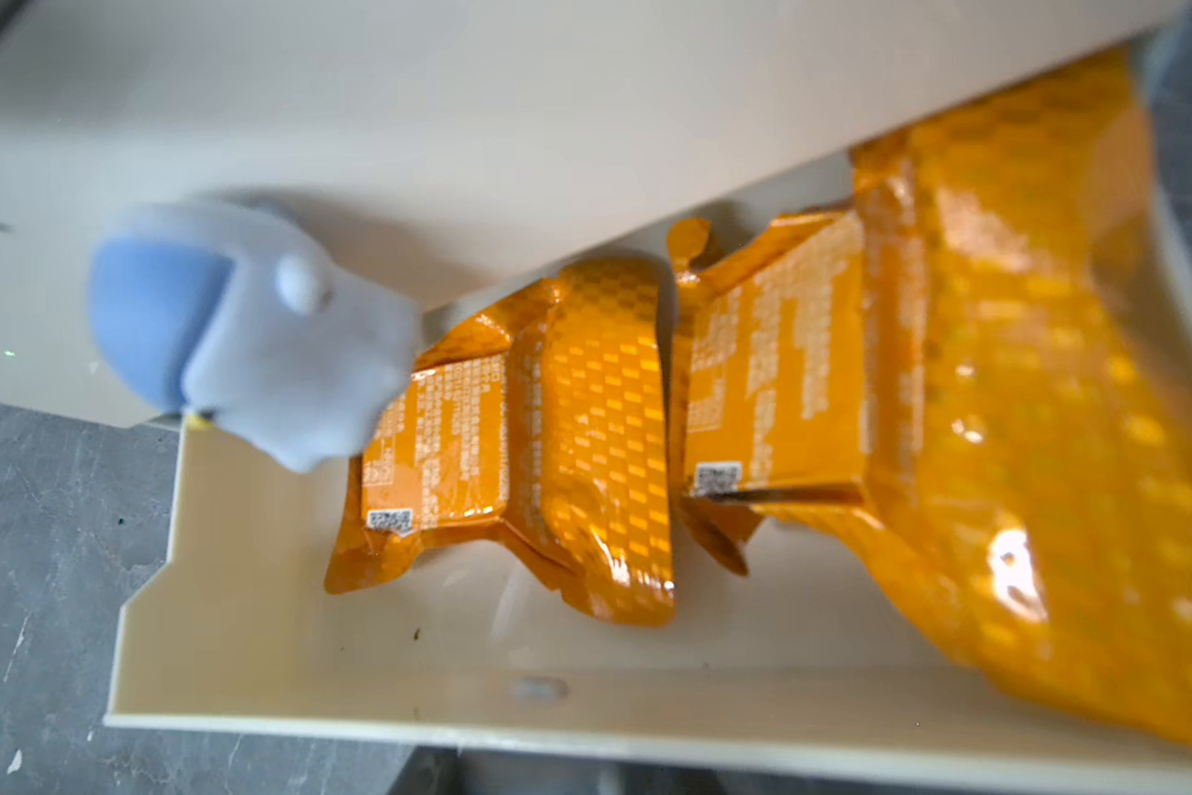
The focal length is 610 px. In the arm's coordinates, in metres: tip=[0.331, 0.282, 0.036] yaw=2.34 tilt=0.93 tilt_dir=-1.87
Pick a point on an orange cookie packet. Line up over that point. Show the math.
Orange cookie packet: at (514, 452)
Where the gripper would land: (558, 741)
Gap right in the picture ≈ -0.007 m
Gap up in the picture ≈ 0.043 m
Picture right, in the arm's axes = (cos(yaw), sin(yaw)) = (cos(2.34), sin(2.34)) = (-0.696, 0.718)
Picture up, in the arm's axes = (-sin(yaw), cos(yaw)) = (-0.718, -0.696)
Move = gap right × picture right + gap up × picture up = -0.007 × (-0.696, 0.718) + 0.043 × (-0.718, -0.696) = (-0.026, -0.035) m
New position = tip + move = (0.331, 0.282) + (-0.026, -0.035) = (0.305, 0.247) m
Length of the move = √((-0.026)² + (-0.035)²) = 0.044 m
Lined up before the move (within 0.02 m)? 0.044 ≥ 0.02, so no
